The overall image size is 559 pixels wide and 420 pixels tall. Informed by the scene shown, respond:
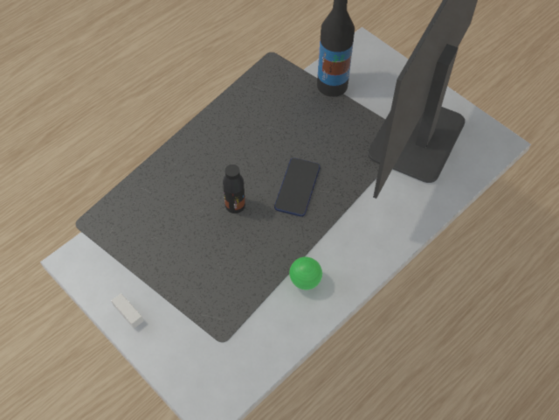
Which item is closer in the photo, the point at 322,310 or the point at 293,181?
the point at 322,310

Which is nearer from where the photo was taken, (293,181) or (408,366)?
(293,181)

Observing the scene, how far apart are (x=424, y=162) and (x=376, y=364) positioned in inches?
28.77

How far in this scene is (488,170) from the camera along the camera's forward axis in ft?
5.486

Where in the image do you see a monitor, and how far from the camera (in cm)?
(427,95), 155.6 cm

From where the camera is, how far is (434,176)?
1.647 m

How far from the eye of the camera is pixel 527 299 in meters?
2.255

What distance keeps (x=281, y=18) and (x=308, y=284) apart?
5.560 feet

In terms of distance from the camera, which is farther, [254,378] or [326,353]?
[326,353]

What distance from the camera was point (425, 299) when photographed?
7.393ft

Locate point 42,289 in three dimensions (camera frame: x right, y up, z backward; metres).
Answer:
(-0.727, -0.242, -2.265)

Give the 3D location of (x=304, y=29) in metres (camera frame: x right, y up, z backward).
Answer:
(0.097, 0.701, -2.871)

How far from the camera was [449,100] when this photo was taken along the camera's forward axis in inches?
70.20

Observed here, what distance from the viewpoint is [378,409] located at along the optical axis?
2.071 m

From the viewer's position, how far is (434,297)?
2257mm

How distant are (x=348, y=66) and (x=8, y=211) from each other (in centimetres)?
130.2

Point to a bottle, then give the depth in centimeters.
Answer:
(233, 190), 152.7 centimeters

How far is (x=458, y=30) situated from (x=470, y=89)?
1.173 m

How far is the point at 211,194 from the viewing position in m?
1.629
